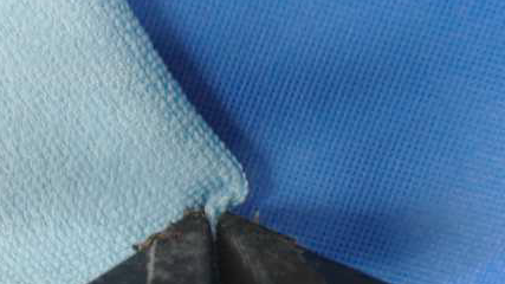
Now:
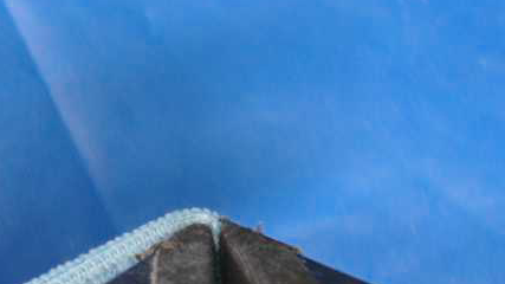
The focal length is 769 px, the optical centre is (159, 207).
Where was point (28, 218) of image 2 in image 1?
out of view
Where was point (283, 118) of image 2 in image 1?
out of view
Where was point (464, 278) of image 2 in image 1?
out of view
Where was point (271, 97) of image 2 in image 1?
out of view
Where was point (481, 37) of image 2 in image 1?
out of view
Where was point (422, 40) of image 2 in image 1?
out of view
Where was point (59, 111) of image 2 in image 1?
out of view
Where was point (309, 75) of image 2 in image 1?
out of view
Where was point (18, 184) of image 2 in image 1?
out of view
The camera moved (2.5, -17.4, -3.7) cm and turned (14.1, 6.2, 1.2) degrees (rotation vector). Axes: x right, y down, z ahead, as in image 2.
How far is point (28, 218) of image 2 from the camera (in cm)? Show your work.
In image 1: out of view, so can't triangulate
Estimated depth ≈ 22.9 cm
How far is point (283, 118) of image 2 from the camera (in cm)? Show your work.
In image 1: out of view, so can't triangulate
Estimated depth ≈ 24.4 cm
